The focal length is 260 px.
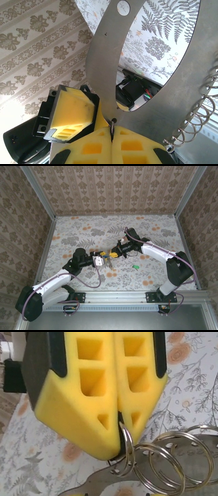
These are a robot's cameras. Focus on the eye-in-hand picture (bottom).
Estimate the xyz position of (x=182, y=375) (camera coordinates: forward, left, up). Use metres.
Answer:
(0.348, -0.101, 0.053)

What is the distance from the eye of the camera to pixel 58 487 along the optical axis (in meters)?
0.39

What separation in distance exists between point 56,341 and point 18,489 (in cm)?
42.3

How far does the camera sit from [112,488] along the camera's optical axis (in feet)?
1.05

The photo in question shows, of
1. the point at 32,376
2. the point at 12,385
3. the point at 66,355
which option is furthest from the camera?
the point at 12,385

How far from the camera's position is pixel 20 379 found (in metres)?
0.18

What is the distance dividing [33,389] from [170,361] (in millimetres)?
305

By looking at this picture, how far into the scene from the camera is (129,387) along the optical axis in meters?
0.11

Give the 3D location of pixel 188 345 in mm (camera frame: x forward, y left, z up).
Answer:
(371, -117, 100)

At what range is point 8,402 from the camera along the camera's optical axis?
691 mm

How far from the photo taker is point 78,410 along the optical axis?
89 mm

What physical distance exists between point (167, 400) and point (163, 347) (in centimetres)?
24.1

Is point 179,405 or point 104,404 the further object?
point 179,405

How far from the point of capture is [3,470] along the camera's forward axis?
1.711 ft

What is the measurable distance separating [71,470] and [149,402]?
0.31m

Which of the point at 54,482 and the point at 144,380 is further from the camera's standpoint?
the point at 54,482

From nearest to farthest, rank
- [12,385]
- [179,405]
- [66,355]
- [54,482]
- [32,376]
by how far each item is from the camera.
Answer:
[66,355] < [32,376] < [12,385] < [179,405] < [54,482]

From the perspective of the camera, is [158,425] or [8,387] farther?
[158,425]

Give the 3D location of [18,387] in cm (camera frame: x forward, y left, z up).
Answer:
(18.1, 6.4, 1.9)

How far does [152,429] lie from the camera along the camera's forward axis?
331mm

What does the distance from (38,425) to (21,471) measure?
0.10m

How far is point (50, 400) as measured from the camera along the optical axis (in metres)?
0.10
